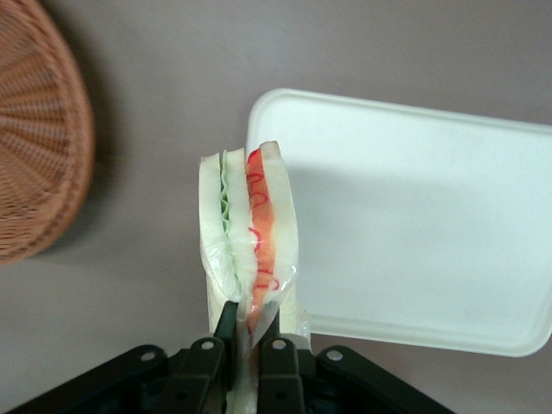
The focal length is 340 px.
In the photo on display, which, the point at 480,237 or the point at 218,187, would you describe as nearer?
the point at 218,187

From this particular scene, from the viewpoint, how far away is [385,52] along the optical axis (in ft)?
1.036

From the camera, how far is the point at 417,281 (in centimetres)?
38.7

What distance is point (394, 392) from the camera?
0.092 m

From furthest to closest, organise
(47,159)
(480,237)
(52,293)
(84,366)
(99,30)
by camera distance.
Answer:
(84,366)
(52,293)
(480,237)
(47,159)
(99,30)

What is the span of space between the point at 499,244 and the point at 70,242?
48.5 cm

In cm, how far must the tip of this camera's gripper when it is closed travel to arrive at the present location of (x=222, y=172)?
7.6

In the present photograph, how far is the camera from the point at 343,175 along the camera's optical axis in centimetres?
35.0

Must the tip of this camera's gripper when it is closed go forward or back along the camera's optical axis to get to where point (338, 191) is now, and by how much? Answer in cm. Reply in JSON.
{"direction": "forward", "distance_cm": 19.3}

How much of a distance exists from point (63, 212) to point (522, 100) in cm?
45.6

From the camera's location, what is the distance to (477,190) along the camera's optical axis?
35.3cm

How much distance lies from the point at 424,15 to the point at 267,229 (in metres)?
0.281

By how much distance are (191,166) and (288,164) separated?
10.2 cm

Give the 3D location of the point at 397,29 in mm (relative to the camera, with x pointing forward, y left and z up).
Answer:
(310, -111, 169)

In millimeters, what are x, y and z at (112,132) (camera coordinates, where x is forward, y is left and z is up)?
(340, 169, 81)

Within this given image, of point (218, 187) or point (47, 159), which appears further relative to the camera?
point (47, 159)

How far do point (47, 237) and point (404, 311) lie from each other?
391 mm

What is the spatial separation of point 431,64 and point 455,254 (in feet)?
0.675

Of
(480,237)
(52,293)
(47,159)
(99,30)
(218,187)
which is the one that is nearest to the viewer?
(218,187)

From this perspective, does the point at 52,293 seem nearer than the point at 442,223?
No

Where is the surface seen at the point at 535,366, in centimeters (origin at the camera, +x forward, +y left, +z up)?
(42.1, -32.4, -19.6)

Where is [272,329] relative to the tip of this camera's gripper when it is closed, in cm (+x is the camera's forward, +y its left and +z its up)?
(-3.1, -1.0, 0.6)

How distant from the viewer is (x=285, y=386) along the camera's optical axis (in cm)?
8.9

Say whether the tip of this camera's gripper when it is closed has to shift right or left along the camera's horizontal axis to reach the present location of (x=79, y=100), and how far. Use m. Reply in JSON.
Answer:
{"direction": "left", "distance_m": 0.152}

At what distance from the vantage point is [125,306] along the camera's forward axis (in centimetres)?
40.5

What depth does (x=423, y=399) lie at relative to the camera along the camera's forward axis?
0.089 m

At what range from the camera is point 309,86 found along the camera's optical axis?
1.070ft
